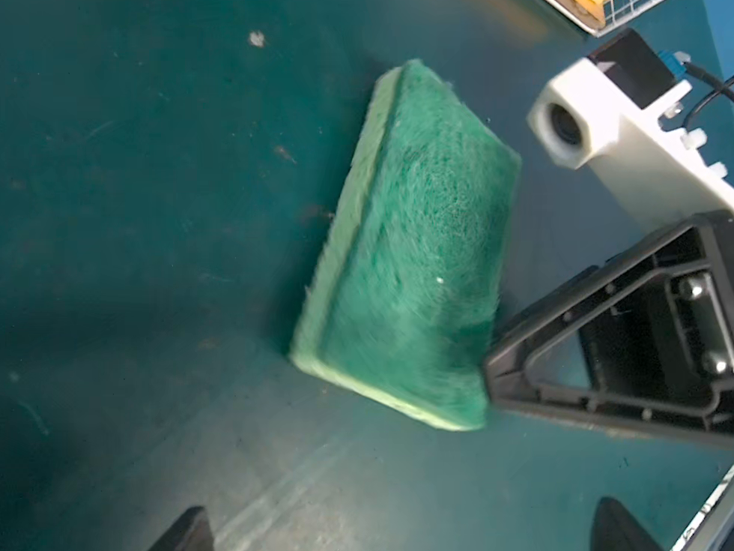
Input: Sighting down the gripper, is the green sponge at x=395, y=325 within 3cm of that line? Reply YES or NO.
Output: YES
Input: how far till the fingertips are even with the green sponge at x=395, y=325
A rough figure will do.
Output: about 7cm
